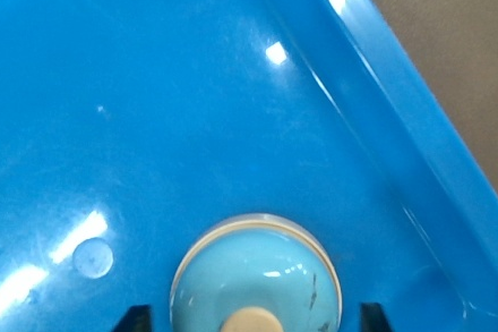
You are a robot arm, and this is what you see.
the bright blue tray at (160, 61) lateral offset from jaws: left by 3.8cm
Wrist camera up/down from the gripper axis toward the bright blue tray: up
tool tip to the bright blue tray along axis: 2.0cm
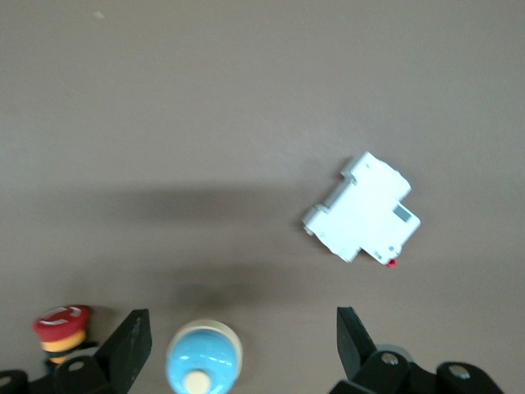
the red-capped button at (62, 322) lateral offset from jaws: left by 15.2cm
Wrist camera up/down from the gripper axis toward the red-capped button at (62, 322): down
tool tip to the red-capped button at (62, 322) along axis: 8.7cm
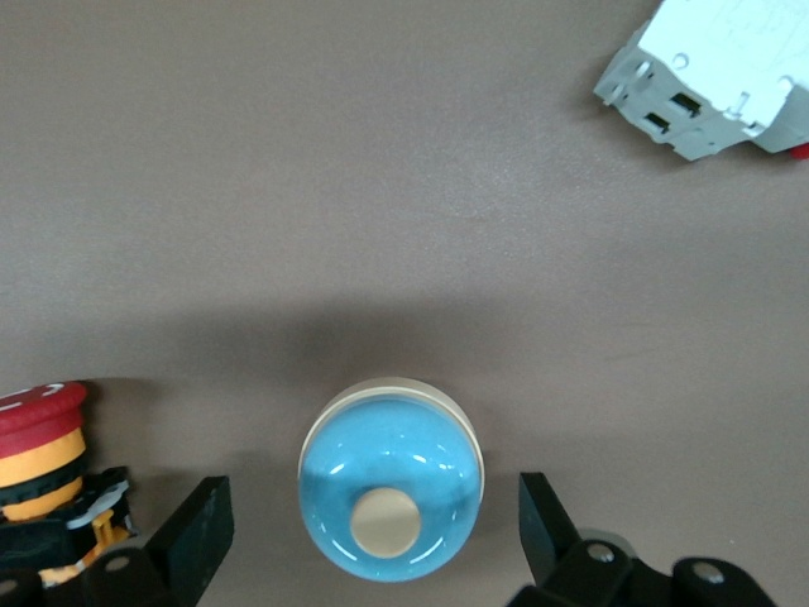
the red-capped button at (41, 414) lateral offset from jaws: left by 10.3cm
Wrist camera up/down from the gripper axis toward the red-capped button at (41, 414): up
